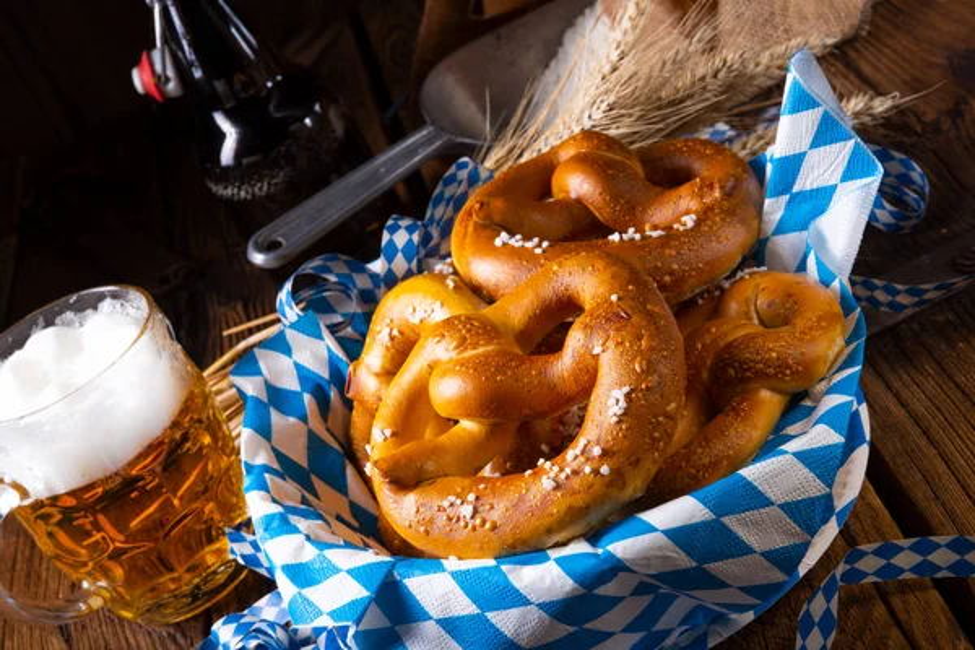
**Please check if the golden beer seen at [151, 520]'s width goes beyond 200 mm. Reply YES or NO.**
NO

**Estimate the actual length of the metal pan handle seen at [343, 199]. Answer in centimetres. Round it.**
close to 12 cm

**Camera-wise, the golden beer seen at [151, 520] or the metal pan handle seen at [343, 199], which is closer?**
Looks like the golden beer.

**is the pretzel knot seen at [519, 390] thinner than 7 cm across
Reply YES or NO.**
NO

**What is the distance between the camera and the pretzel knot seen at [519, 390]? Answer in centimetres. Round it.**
About 48 cm from the camera.

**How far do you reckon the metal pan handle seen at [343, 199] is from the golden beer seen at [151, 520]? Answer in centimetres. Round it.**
It comes to 21 cm.

